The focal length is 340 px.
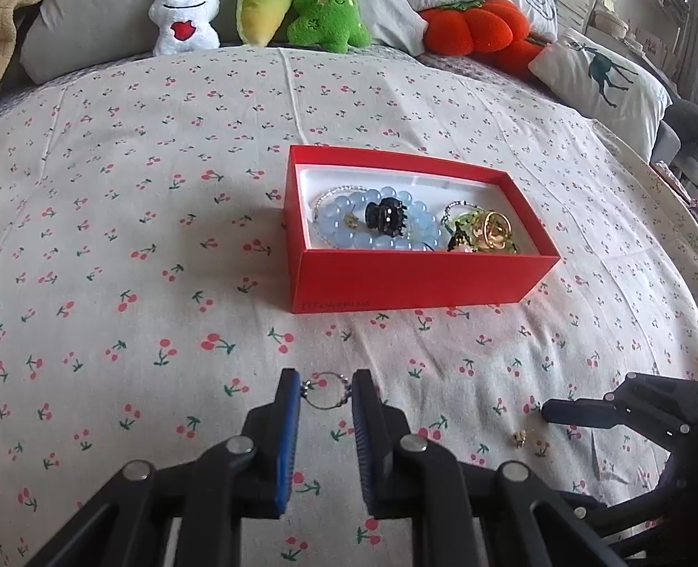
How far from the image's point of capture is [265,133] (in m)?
0.312

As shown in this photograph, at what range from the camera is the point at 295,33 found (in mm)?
476

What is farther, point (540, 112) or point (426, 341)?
point (540, 112)

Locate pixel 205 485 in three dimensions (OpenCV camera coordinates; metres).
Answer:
(-0.031, 0.044, 0.059)

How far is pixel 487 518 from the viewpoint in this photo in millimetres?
63

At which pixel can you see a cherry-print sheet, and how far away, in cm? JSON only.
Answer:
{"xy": [117, 223], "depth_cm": 21.0}

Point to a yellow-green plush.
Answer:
(263,1)

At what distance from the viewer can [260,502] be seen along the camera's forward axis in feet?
0.203

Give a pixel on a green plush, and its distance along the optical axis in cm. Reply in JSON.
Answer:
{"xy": [328, 9], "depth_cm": 45.2}

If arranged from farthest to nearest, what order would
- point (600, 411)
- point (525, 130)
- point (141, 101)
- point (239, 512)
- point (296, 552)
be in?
point (525, 130) > point (141, 101) > point (600, 411) > point (296, 552) > point (239, 512)

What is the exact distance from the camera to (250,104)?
323 mm

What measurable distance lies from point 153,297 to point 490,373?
21.2 cm

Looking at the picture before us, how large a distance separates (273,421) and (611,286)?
0.355 metres

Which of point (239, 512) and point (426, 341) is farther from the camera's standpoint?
point (426, 341)

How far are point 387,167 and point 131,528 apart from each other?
9.45 inches

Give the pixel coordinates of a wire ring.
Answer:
(326, 391)

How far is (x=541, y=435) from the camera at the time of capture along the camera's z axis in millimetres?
175

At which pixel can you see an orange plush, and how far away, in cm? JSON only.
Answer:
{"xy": [470, 25], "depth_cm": 61.7}

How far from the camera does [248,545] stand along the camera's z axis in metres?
0.113

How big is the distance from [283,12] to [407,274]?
561 millimetres

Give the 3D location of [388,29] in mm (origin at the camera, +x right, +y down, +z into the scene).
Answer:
(101, -574, 606)

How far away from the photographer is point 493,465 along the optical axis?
0.523 ft

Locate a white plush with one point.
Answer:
(184, 15)
